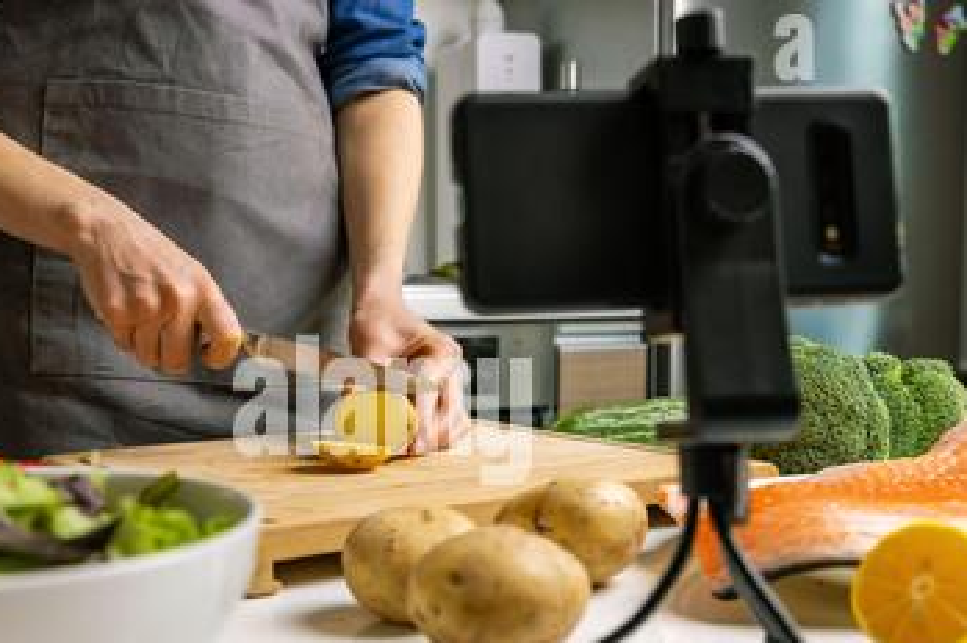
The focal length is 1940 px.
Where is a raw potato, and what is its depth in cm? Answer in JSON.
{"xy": [497, 597], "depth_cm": 74.3}
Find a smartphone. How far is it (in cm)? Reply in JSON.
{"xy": [613, 200], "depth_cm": 71.1}
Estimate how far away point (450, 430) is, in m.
1.26
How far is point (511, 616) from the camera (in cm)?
74.5
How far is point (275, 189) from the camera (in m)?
1.42
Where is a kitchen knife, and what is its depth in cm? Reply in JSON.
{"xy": [322, 361], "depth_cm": 126.5}
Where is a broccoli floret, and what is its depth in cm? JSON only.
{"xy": [832, 414], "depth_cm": 120.5}
